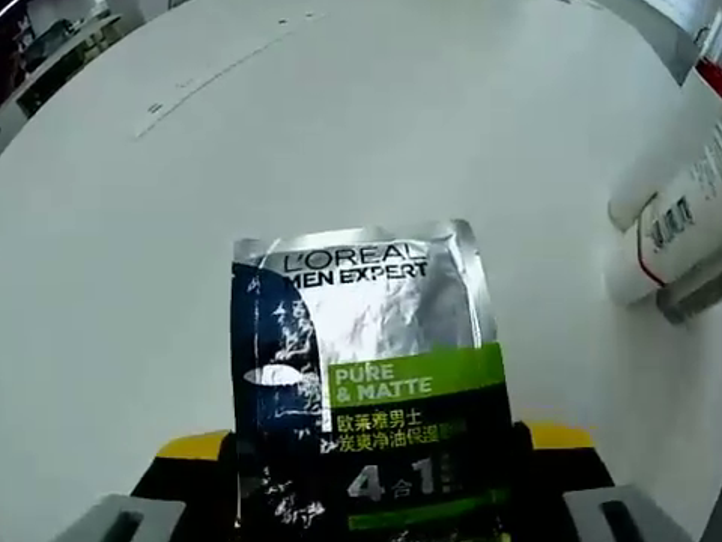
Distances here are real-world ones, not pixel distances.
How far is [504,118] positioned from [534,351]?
17.3 centimetres

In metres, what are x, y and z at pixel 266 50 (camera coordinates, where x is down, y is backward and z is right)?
(-0.232, -0.264, -0.097)

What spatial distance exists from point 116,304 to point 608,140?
39.5 centimetres

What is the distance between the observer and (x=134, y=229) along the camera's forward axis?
167 mm

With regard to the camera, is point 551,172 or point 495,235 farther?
point 551,172

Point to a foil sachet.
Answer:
(367,381)

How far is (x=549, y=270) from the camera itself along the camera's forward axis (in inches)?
5.82

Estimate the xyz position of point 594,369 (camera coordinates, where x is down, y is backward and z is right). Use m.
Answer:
(0.048, -0.123, 0.119)

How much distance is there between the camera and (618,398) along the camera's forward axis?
0.116 metres

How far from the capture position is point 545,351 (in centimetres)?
12.8

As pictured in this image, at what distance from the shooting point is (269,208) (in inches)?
6.60

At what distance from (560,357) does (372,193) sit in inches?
5.10

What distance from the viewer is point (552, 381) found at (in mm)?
122

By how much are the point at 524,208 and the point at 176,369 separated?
20.5 cm

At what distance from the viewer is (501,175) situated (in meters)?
0.177

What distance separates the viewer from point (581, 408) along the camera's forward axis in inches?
4.50

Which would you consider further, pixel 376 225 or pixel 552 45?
pixel 552 45

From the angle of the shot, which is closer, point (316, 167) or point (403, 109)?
point (316, 167)

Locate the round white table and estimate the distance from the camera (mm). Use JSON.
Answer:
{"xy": [318, 119], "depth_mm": 201}
